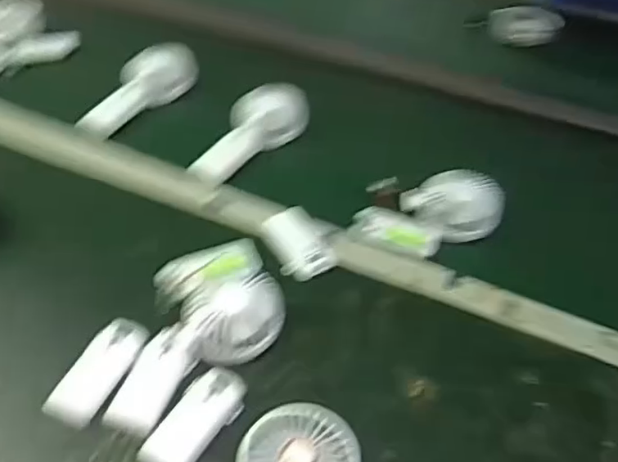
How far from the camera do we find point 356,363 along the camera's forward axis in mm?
542

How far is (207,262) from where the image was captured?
2.013 ft

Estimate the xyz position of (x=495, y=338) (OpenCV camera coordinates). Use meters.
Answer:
(0.180, 0.104, 0.564)

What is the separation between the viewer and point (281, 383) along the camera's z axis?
542 mm

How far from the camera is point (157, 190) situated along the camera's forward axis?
2.381 feet

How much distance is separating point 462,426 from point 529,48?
0.759 meters

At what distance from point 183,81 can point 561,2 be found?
2.539 feet

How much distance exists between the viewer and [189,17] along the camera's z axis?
111.1 cm

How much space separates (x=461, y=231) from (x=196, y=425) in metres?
0.398

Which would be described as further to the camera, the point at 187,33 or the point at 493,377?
the point at 187,33

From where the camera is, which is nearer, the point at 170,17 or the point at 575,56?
the point at 575,56

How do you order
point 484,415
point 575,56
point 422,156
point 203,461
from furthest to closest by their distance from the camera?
point 575,56
point 422,156
point 484,415
point 203,461

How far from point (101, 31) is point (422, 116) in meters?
0.731

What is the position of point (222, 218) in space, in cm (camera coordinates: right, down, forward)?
(-10.2, -1.4, 69.1)

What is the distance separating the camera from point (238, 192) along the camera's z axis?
2.352 feet

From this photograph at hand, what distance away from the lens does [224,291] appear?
0.551 m

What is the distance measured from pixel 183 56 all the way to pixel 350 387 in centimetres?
59.2

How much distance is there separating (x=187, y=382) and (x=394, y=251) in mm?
273

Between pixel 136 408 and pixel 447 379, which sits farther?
pixel 447 379

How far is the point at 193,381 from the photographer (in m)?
0.528

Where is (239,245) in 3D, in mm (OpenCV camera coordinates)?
(-76, 16, 639)

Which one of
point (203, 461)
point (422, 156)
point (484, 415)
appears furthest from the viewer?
point (422, 156)

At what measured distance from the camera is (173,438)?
1.610 ft
